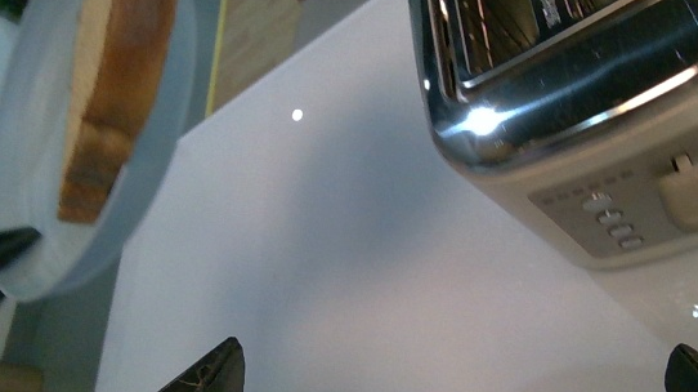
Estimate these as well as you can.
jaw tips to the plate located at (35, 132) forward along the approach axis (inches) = 8.7
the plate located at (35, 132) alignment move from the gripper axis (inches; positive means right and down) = (-9.2, 1.0)
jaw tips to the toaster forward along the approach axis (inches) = 5.5
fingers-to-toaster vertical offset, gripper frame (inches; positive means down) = -1.0
